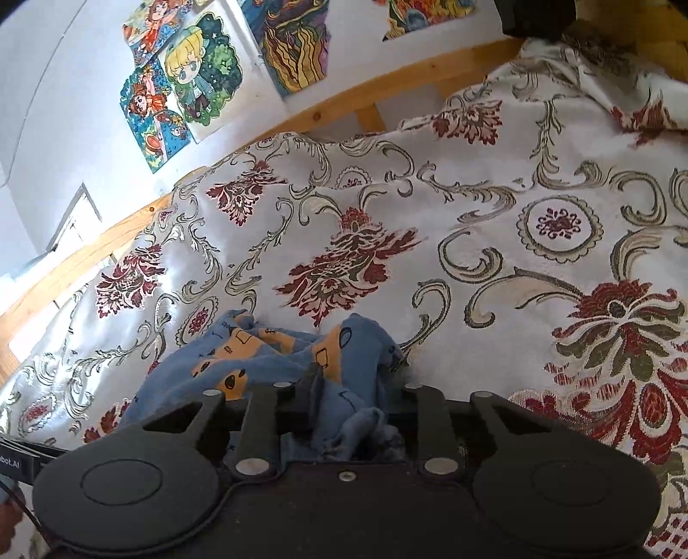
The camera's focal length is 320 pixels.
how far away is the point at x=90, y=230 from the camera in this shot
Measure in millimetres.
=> 1150 millimetres
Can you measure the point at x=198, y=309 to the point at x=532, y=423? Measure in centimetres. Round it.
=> 41 centimetres
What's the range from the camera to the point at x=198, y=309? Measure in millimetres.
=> 394 millimetres
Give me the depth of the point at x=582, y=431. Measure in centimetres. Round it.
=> 8 centimetres
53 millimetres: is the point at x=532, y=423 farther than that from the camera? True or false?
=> true
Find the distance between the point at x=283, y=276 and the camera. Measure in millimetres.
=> 376 millimetres
